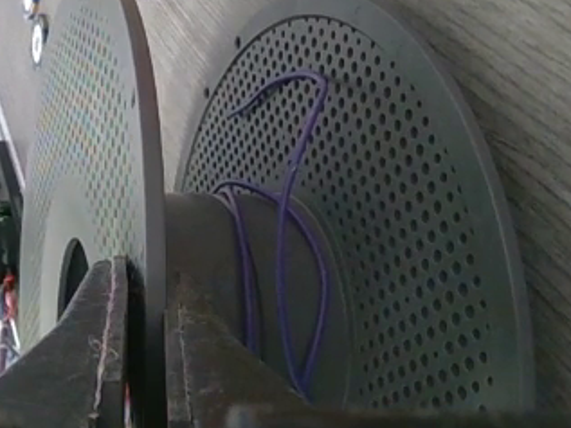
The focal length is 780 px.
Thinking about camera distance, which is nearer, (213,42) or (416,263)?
(416,263)

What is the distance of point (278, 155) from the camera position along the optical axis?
0.762ft

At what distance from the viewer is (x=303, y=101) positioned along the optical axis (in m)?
0.22

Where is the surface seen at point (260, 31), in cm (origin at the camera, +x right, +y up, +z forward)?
(-0.9, 5.7, 24.2)

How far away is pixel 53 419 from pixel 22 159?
1.766 feet

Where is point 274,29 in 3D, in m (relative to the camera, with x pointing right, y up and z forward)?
(-0.004, 0.056, 0.235)

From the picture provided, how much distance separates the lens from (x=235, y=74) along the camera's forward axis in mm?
255

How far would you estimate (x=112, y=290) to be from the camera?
12.2cm

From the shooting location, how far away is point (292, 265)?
8.04 inches

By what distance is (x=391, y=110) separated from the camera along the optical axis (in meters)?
0.19

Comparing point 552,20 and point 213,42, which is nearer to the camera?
point 552,20

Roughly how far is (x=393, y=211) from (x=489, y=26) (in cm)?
4.7

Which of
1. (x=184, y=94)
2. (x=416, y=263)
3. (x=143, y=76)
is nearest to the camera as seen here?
(x=143, y=76)

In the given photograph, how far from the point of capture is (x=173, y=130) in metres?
0.32

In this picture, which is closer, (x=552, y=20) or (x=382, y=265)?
(x=552, y=20)

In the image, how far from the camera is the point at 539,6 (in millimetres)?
163

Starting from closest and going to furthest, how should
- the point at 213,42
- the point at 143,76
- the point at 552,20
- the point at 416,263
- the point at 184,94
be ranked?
the point at 143,76
the point at 552,20
the point at 416,263
the point at 213,42
the point at 184,94

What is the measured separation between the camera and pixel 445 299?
6.93 inches

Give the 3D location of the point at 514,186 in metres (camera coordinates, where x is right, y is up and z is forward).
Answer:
(0.046, 0.006, 0.170)

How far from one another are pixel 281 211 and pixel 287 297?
0.077 ft

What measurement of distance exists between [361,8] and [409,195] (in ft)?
0.17

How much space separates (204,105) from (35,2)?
0.989 ft
